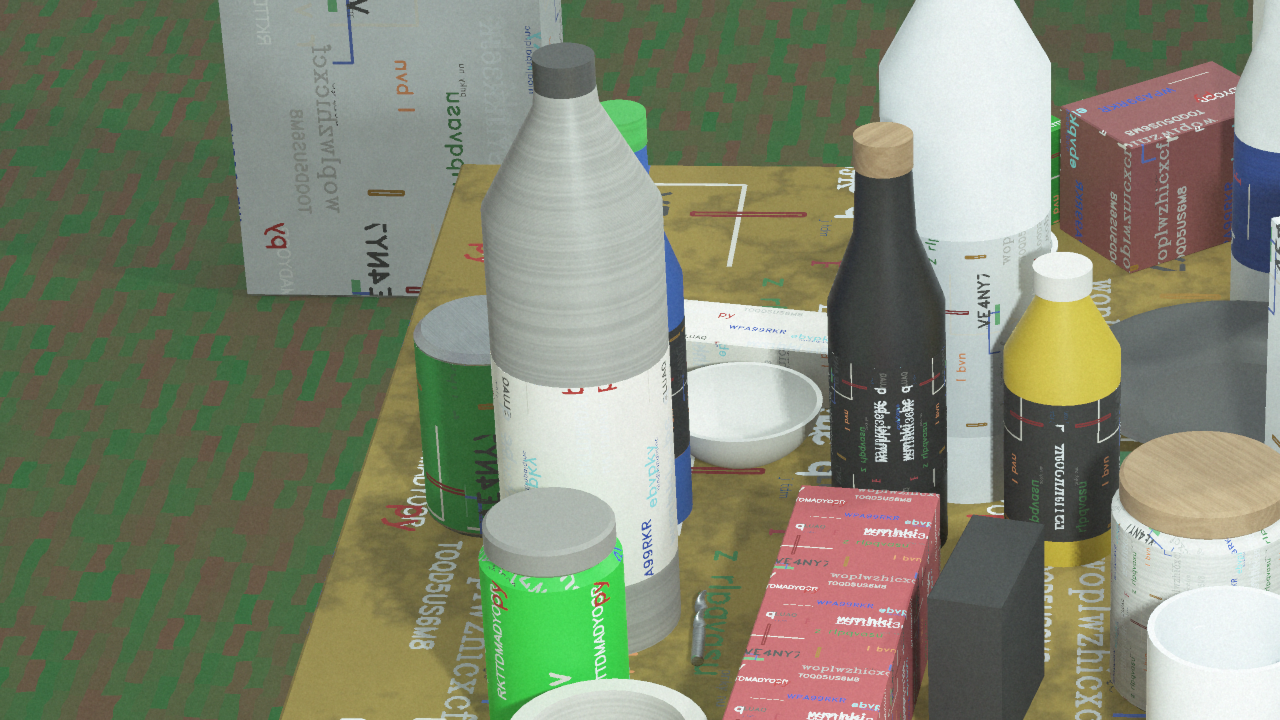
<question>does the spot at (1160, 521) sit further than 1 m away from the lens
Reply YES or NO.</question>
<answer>YES.</answer>
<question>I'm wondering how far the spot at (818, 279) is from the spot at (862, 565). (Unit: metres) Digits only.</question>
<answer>0.44</answer>
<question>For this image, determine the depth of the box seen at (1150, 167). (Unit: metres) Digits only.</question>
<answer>2.45</answer>
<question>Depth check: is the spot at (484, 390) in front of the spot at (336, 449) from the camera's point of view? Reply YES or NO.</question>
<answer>YES.</answer>
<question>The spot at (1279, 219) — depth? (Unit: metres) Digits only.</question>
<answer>2.08</answer>
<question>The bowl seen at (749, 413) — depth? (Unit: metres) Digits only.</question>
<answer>2.33</answer>
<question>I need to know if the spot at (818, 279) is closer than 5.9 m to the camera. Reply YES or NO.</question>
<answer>YES.</answer>
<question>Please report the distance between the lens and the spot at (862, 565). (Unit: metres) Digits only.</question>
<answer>2.07</answer>
